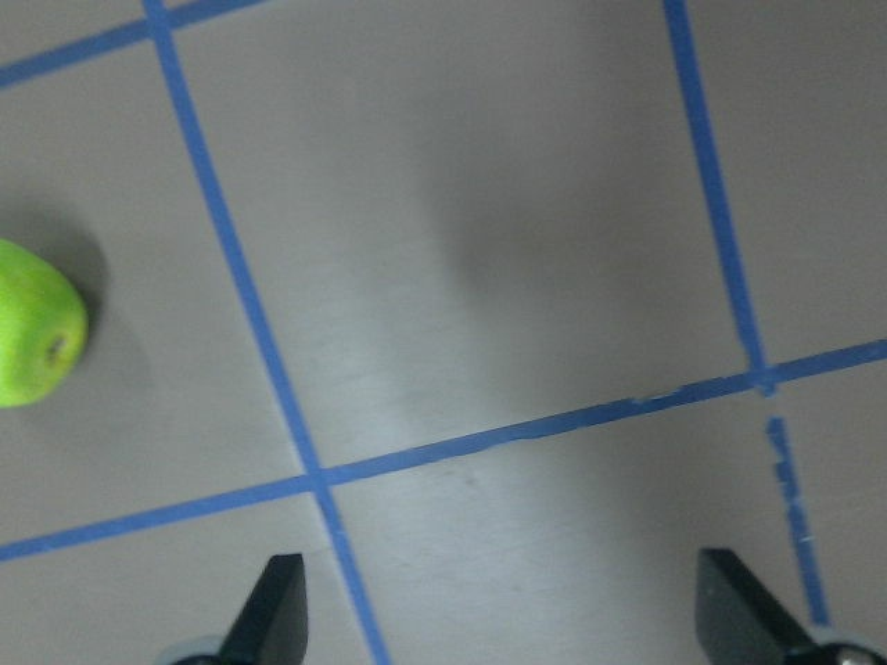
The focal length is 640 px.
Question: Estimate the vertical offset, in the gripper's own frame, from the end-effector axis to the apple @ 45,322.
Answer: Up: 4.7 centimeters

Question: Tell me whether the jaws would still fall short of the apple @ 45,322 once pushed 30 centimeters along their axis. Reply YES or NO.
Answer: NO

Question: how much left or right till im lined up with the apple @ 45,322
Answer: Left: 20.2 centimeters

